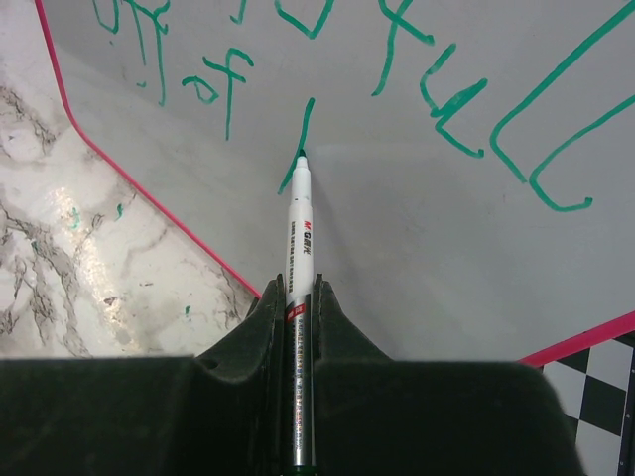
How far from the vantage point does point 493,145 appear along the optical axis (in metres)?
0.13

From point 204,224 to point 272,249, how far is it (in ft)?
0.22

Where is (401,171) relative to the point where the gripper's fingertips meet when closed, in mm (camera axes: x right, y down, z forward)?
(39, -47, 8)

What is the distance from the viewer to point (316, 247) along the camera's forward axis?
218 mm

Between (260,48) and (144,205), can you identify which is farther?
(144,205)

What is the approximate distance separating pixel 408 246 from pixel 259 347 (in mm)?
109

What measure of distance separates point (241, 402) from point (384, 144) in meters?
0.13

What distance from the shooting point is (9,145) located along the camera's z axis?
332mm

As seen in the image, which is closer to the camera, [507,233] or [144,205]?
[507,233]

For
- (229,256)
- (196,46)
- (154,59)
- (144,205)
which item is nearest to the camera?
(196,46)

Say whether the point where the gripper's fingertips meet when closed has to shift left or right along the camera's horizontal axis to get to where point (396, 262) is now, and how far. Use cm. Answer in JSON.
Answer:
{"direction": "right", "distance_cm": 4.3}

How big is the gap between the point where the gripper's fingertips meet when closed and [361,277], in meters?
0.07

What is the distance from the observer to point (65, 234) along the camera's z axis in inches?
12.43

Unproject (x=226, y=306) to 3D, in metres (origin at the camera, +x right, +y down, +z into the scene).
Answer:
(-0.075, 0.054, 0.313)

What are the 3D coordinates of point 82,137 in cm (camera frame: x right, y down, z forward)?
(-20.3, -8.8, 33.0)

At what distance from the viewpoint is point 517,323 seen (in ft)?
0.54

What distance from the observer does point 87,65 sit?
25.8 centimetres

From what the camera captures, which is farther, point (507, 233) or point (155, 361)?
point (507, 233)

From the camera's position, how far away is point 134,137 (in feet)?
0.90

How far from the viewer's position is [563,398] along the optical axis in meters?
0.30

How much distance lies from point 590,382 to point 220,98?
343 mm

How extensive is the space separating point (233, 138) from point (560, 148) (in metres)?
0.15

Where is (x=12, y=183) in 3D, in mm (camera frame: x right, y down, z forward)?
(-258, -47, 323)

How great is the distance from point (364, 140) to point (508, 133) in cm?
5.5

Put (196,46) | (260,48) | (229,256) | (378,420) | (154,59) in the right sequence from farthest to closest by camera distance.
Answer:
(229,256), (154,59), (196,46), (260,48), (378,420)

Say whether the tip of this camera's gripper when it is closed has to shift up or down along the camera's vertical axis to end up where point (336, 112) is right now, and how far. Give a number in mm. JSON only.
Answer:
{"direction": "up", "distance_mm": 72}

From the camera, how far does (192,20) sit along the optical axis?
0.18 metres
